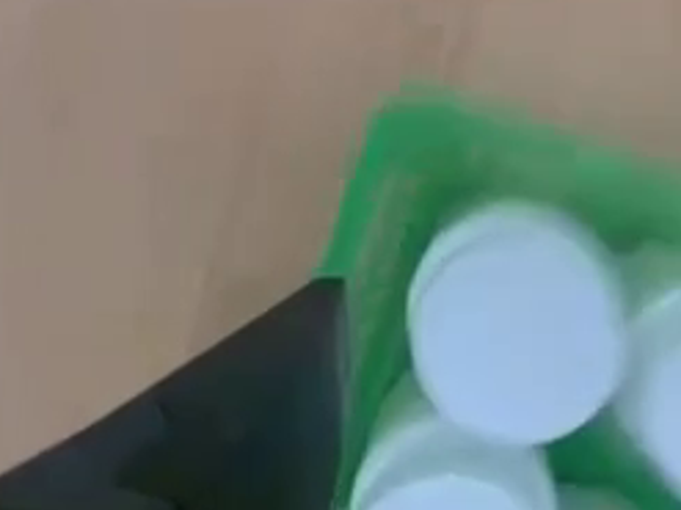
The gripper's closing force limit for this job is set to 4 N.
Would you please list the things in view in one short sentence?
There are several white round-topped objects, a green container, a light brown surface and a dark gripper part.
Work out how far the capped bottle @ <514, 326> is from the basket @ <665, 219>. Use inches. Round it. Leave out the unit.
3
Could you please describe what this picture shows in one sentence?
A blurry close-up shows white, round-topped objects inside a green container on a light brown surface, with a dark gripper part at the lower left.
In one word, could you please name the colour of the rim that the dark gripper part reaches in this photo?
Green
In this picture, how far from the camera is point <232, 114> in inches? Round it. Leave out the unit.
9
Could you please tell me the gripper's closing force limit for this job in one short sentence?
The closing force limit is 4 N.
